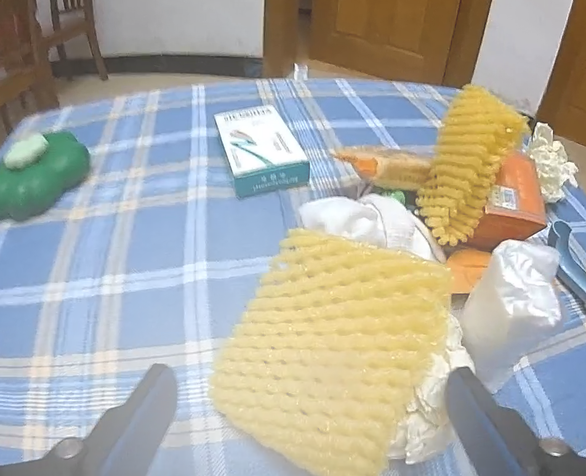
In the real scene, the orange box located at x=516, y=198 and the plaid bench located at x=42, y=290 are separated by 26.9 cm, point to point.
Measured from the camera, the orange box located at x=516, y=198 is 17.4 cm away.
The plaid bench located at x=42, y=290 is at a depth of 18.5 cm.
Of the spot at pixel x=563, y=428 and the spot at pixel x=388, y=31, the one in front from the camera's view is the spot at pixel x=563, y=428.
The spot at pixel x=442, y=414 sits 11.2 cm from the camera.
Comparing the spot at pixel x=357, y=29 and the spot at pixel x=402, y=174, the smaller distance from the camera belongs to the spot at pixel x=402, y=174.
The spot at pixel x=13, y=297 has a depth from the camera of 18.1 cm.
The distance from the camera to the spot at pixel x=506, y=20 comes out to 123.8 cm.
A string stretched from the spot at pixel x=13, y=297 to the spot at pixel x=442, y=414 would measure 23.2 cm.
